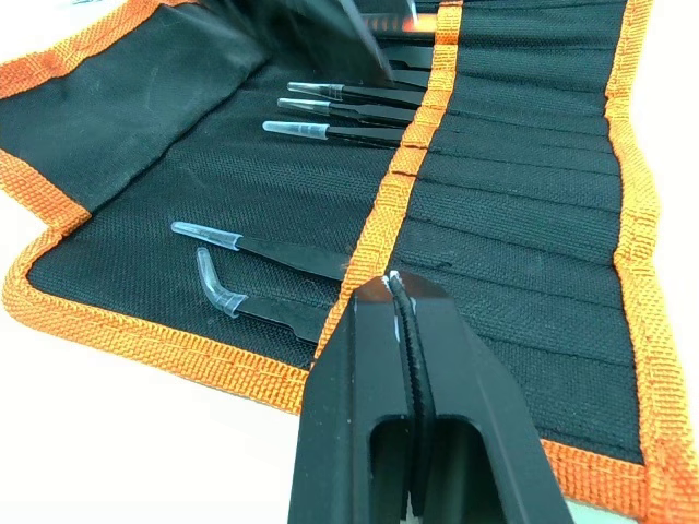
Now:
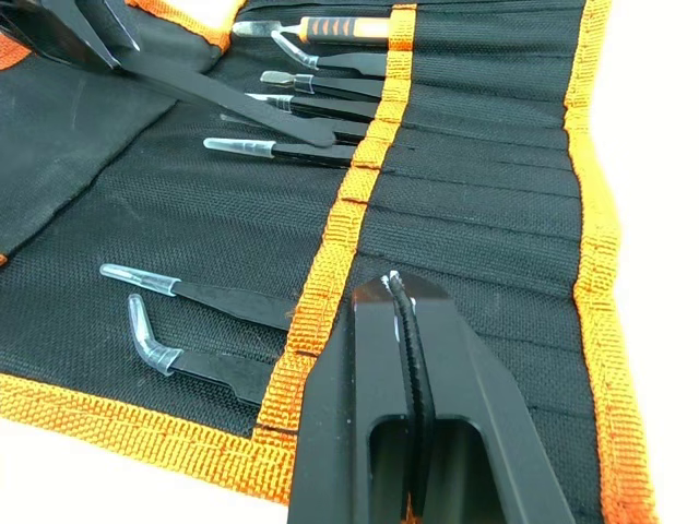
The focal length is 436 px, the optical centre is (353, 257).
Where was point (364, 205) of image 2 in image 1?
[413, 177]
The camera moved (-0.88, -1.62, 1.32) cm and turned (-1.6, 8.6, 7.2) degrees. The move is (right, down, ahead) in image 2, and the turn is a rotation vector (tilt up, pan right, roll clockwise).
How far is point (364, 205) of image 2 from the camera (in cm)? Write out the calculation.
Match in image 1: (413, 177)
Lens distortion: small
With the camera's turn undone = (413, 177) rotated by (1.6, -8.6, -7.2) degrees = (336, 162)
Parallax in y = 162 - 205 = -43 px
Pixels from centre = 162 - 257 = -95 px
Depth = (focal length * move down - pixels from centre * move ahead) / parallax = (436 * (-1.62) - (-95) * 1.32) / (-43) = (-706.32 - (-125.4)) / (-43) = -580.92 / (-43) = 13.5 cm
